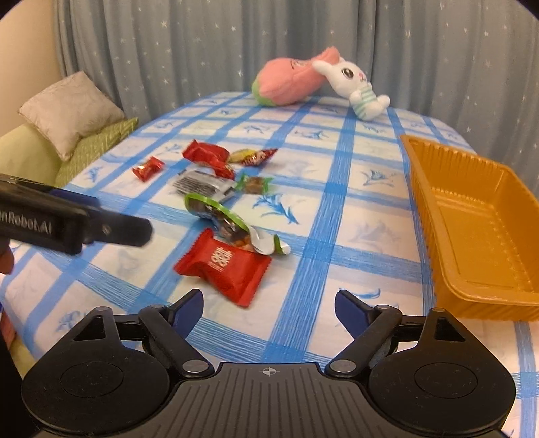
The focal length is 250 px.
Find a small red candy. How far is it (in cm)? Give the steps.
Location: (232, 270)
Edge pixels: (190, 249), (259, 283)
Size in the image = sqrt((259 - 190)^2 + (283 - 249)^2) = 77 px
Physical size: about 6.1 cm
Depth = focal length * physical size / size in the image = 250 * 6.1 / 77 = 19.8 cm
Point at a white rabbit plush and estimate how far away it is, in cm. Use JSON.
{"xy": [345, 76], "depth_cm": 44.3}
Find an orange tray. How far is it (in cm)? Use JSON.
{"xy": [478, 213], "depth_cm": 26.1}
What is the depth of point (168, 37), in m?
0.68
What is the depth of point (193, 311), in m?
0.11
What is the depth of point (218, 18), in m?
0.62
